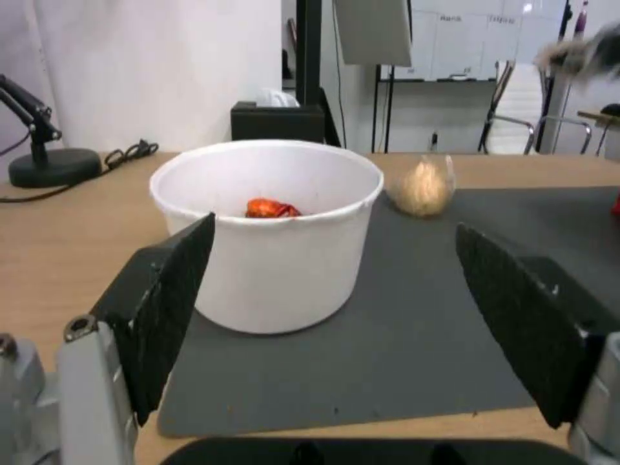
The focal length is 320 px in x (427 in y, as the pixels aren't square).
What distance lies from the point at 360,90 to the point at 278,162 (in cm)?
270.8

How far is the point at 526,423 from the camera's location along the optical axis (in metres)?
0.22

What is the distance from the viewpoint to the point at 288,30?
8.879 ft

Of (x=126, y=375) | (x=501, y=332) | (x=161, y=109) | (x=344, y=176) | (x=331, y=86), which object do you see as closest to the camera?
(x=126, y=375)

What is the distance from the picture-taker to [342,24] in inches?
73.76

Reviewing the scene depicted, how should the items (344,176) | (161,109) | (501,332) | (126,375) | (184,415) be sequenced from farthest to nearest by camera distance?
(161,109)
(344,176)
(184,415)
(501,332)
(126,375)

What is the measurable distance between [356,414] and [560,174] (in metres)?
0.75

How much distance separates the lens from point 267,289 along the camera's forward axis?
254 millimetres

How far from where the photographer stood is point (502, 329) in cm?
9.8

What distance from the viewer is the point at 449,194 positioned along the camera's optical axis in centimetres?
49.9

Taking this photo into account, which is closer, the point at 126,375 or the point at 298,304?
the point at 126,375

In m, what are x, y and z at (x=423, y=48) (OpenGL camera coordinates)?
(0.985, 1.202, -2.682)

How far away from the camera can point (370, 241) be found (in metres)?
0.42

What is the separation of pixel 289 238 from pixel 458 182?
0.52 meters

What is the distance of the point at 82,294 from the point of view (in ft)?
1.07

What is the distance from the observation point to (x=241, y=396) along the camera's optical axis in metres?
0.23

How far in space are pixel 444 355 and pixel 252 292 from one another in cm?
16.9

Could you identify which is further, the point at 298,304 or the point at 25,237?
the point at 25,237

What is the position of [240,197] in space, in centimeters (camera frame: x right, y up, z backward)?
(-8.9, 3.6, -40.9)

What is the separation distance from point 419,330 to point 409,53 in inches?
66.41

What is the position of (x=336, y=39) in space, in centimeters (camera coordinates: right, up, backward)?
(23.7, 127.0, -271.9)

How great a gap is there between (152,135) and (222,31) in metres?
0.26
